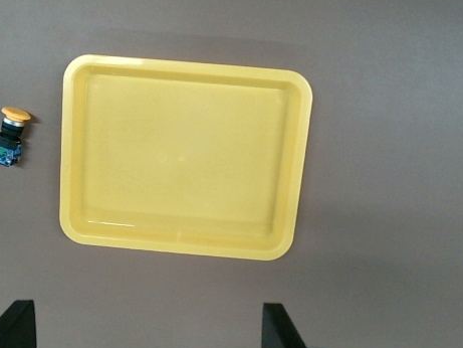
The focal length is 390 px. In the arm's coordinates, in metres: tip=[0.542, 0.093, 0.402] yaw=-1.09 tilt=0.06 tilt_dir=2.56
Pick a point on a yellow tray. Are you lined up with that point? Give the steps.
Yellow tray: pixel (187, 155)
Going straight down, the gripper lands at: (183, 171)
Error right in the picture ≈ 0.005 m
Error up in the picture ≈ 0.023 m
Picture right, in the arm's axes = (cos(yaw), sin(yaw)) = (cos(-1.09), sin(-1.09)) = (0.462, -0.887)
Picture up, in the arm's axes = (-sin(yaw), cos(yaw)) = (0.887, 0.462)
Move = error right × picture right + error up × picture up = 0.005 × (0.462, -0.887) + 0.023 × (0.887, 0.462) = (0.023, 0.006) m
New position = tip + move = (0.542, 0.093) + (0.023, 0.006) = (0.565, 0.099) m
Distance to move = √(0.023² + 0.006²) = 0.024 m
Lined up (within 0.02 m)? 0.024 ≥ 0.02, so no
